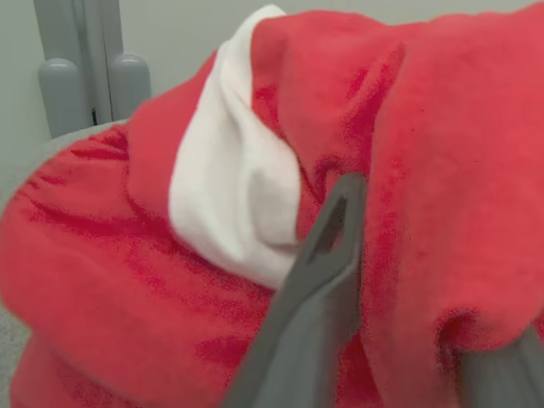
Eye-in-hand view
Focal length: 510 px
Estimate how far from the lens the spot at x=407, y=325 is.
73 mm or so.

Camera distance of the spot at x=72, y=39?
566 mm.

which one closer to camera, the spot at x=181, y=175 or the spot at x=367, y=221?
The spot at x=367, y=221, I think.

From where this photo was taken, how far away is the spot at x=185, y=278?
Looks like 111 mm.

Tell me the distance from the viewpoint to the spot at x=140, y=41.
Somewhere near 586 mm.

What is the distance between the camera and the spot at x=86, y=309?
Maybe 108 mm.

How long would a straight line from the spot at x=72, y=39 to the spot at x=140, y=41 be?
About 67 mm, straight-line.

